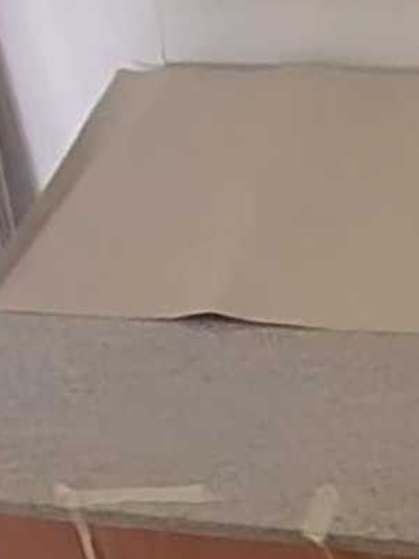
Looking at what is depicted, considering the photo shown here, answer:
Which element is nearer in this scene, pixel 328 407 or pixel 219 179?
pixel 328 407

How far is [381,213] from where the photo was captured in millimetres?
1441

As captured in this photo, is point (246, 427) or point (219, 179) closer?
point (246, 427)

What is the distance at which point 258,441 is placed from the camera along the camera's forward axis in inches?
37.22

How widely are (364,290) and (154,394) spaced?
0.550 meters

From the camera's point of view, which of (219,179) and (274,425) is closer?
(274,425)

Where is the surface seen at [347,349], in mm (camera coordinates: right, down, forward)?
(144, 72, 1042)

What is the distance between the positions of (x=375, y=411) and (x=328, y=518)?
0.503ft

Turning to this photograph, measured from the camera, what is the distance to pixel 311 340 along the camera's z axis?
1.058m

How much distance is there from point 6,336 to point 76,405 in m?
0.173

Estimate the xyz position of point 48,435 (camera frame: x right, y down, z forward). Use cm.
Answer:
(-15.6, 15.2, 98.1)

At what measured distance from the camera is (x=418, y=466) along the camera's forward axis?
890mm

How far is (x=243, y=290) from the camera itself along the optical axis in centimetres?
146.6

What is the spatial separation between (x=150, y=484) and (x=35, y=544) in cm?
12.2

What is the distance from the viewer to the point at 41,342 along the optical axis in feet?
3.666

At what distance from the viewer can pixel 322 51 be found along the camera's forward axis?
1606mm

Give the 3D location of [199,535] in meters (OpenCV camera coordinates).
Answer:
(-0.010, 0.226, 0.873)

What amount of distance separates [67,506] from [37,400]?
159 mm

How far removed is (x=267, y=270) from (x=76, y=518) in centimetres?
64.0

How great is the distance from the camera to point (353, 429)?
949mm

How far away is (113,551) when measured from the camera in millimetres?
904
